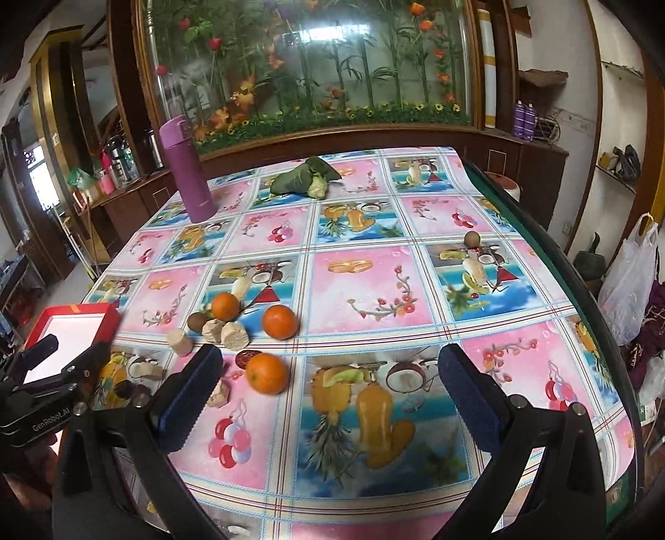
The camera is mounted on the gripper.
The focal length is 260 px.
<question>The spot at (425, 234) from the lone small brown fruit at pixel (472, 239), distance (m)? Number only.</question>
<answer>0.070</answer>
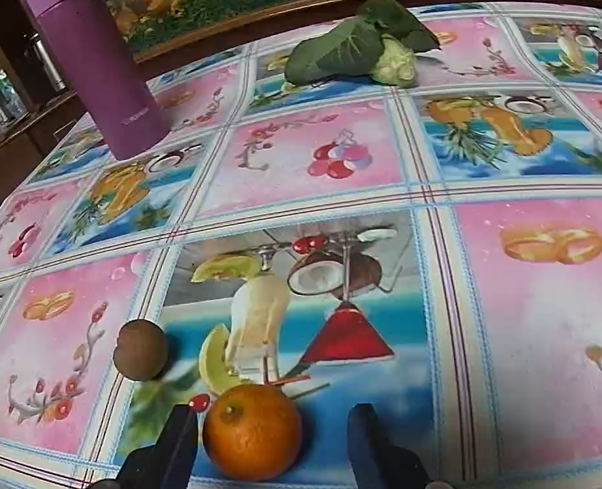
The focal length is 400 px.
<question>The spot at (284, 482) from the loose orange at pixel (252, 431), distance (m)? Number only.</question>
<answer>0.026</answer>
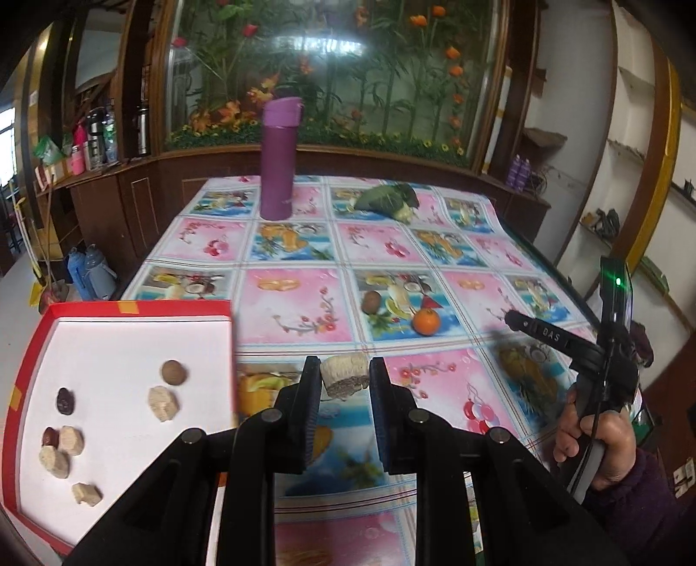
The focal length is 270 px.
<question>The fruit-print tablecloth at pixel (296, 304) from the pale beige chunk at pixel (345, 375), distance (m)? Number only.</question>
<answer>0.204</answer>
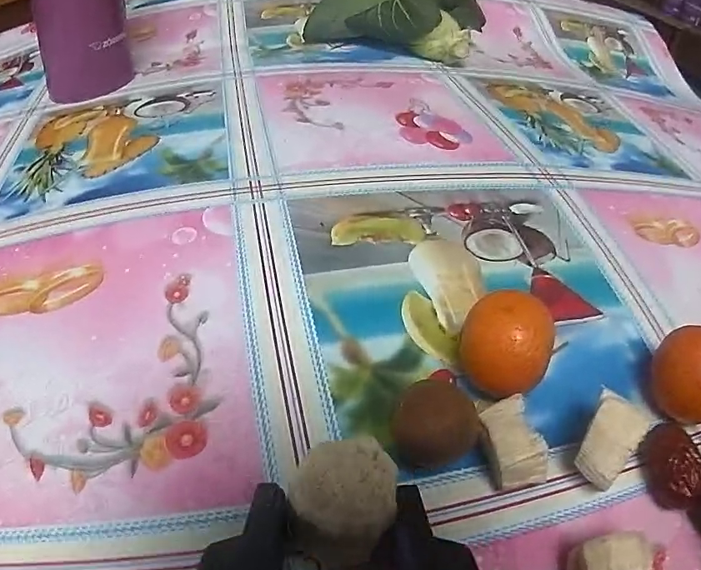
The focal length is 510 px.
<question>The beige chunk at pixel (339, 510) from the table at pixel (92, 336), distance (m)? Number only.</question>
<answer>0.108</answer>
